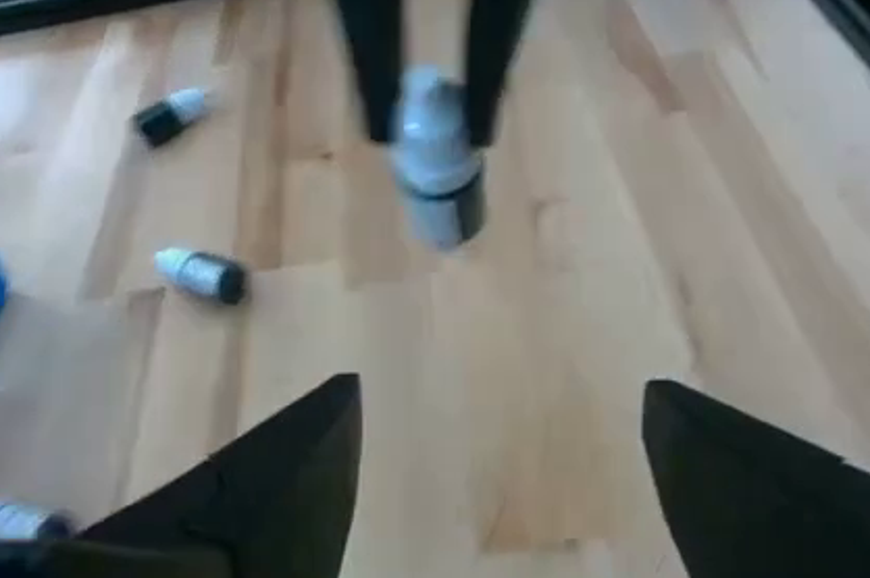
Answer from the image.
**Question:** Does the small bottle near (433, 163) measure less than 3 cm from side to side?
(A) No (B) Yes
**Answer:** (B) Yes

